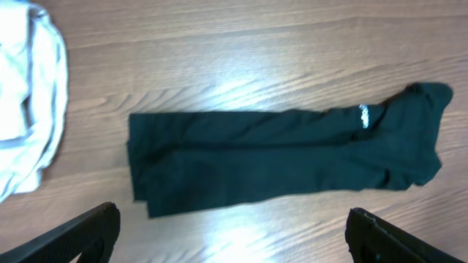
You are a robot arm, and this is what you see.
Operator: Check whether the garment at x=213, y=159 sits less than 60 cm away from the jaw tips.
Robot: Yes.
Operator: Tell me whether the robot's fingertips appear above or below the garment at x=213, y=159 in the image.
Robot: The robot's fingertips appear below the garment at x=213, y=159 in the image.
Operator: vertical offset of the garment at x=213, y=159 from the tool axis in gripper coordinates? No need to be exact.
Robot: The gripper should go 6 in down.
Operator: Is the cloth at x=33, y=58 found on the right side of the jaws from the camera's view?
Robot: No.
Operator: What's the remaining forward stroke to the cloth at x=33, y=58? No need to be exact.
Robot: 11 in ahead.
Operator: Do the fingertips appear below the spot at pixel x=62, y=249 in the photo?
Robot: No.
